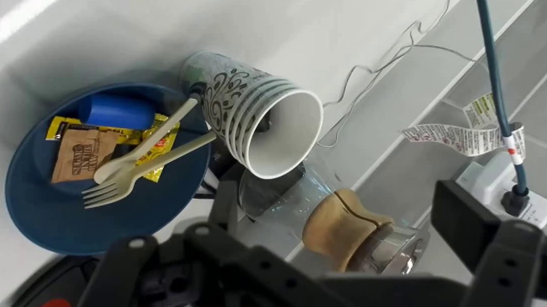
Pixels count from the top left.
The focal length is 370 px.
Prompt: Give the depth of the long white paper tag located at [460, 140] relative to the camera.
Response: Approx. 44.7 centimeters.

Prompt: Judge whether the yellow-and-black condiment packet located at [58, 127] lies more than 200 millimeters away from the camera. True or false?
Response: True.

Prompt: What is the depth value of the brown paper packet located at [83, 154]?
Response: Approx. 34.4 centimeters.

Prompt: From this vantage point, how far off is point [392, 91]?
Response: Approx. 63.1 centimeters.

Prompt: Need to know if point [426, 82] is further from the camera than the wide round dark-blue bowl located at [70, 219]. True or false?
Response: True.

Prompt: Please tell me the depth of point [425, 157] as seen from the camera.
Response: Approx. 56.3 centimeters.

